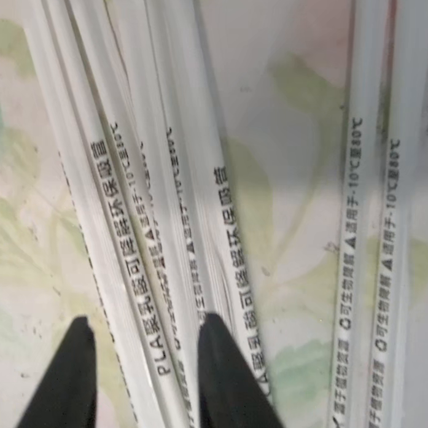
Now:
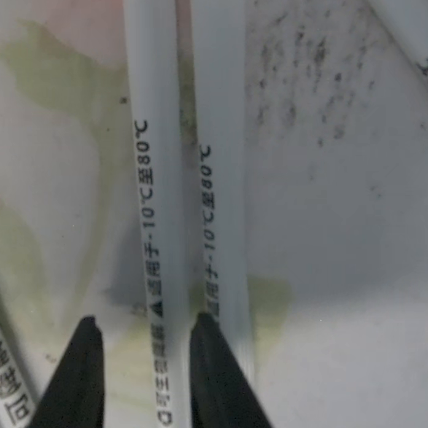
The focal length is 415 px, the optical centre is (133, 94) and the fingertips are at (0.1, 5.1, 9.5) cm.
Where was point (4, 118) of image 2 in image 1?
[266, 107]
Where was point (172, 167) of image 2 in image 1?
[370, 152]
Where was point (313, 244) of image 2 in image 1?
out of view
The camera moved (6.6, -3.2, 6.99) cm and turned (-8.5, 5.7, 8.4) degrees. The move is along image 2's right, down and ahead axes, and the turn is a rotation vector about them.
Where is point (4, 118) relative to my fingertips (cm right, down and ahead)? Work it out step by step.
In image 1: (266, 107)
Lens distortion: small
Corrected for the turn = (266, 107) rotated by (8.5, -5.7, -8.4) degrees = (219, 30)
Disparity in x = 219 - 4 = 215 px
Pixels from centre = 219 - 133 = 86 px
Depth = (focal length * move right - pixels from centre * move ahead) / disparity = (415 * 6.6 - 86 * 6.99) / 215 = (2739 - 601.14) / 215 = 2137.86 / 215 = 9.9 cm
Right of the camera = (x - centre x) * depth / focal length = (4 - 133) * 9.9 / 415 = -3.1 cm
Down from the camera = (y - centre y) * depth / focal length = (118 - 94) * 9.9 / 415 = 0.6 cm
Offset = (right, down, depth) - fingertips = (-3.1, 0.6, 9.9) - (0.1, 5.1, 9.5) = (-3.2, -4.5, 0.4) cm
Between the fingers? no
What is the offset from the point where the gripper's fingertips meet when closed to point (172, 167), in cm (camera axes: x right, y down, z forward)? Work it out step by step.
In image 1: (370, 152)
Lens distortion: small
Corrected for the turn = (370, 152) rotated by (8.5, -5.7, -8.4) degrees = (319, 59)
Disparity in x = 319 - 172 = 147 px
Pixels from centre = 319 - 133 = 186 px
Depth = (focal length * move right - pixels from centre * move ahead) / disparity = (415 * 6.6 - 186 * 6.99) / 147 = (2739 - 1300.14) / 147 = 1438.86 / 147 = 9.8 cm
Right of the camera = (x - centre x) * depth / focal length = (172 - 133) * 9.8 / 415 = 0.9 cm
Down from the camera = (y - centre y) * depth / focal length = (167 - 94) * 9.8 / 415 = 1.7 cm
Offset = (right, down, depth) - fingertips = (0.9, 1.7, 9.8) - (0.1, 5.1, 9.5) = (0.8, -3.4, 0.3) cm
Between the fingers? no
